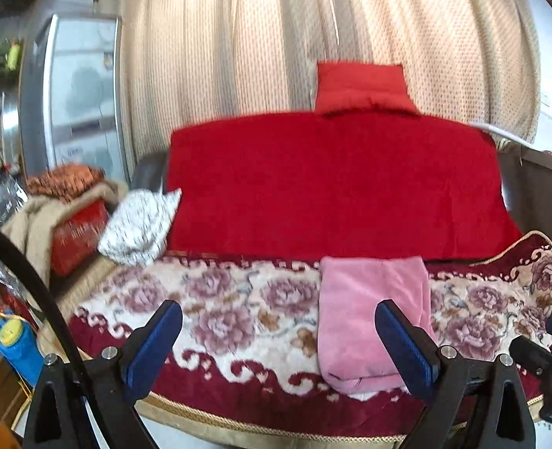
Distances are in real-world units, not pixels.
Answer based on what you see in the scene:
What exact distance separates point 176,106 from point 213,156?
0.470 metres

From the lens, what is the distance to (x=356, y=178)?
0.720 m

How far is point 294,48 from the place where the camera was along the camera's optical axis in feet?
2.817

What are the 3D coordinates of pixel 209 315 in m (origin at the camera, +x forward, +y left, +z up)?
(0.463, 0.140, -0.190)

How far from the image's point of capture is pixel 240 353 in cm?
36.7

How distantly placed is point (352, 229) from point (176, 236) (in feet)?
1.964

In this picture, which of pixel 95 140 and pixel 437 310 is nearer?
pixel 437 310

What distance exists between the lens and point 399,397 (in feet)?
0.833

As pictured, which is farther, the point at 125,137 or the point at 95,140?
the point at 125,137

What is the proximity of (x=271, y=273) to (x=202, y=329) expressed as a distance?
0.236 m

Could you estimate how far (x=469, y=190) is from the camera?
0.618 metres

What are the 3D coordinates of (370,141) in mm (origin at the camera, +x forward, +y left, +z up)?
(726, -315, 283)

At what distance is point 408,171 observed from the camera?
679 mm

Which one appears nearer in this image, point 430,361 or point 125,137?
point 430,361

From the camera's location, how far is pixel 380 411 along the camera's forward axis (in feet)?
0.804

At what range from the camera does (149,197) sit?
2.714 feet

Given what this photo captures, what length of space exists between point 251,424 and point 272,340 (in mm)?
164

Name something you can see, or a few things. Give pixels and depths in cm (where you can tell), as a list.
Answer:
- red cushion [359, 88]: 76.1 cm
- pink corduroy garment [363, 313]: 32.8 cm
- white patterned pillow [138, 227]: 71.0 cm
- floral sofa seat cover [239, 317]: 45.1 cm
- blue container [18, 344]
- red blanket [332, 185]: 73.4 cm
